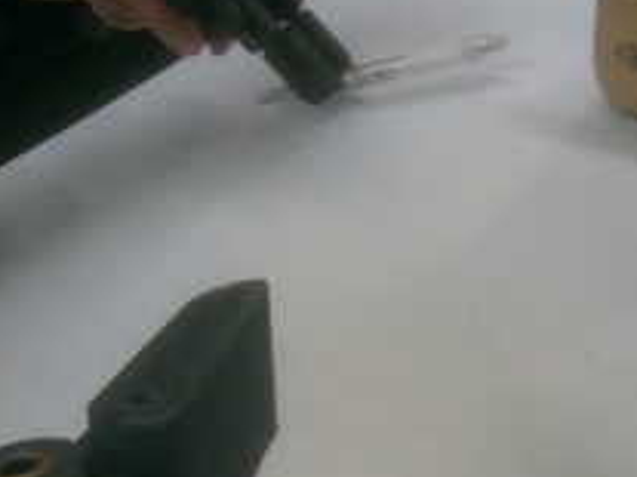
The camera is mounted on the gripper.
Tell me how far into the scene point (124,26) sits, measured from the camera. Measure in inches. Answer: Approx. 14.6 inches
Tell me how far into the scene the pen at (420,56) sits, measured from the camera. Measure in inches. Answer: Approx. 14.1 inches
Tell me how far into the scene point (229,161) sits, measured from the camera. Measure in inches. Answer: Approx. 14.9 inches
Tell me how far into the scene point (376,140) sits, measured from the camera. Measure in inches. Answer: Approx. 13.2 inches
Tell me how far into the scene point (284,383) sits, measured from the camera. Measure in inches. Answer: Approx. 9.3 inches
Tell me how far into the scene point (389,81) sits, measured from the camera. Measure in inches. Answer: Approx. 14.9 inches
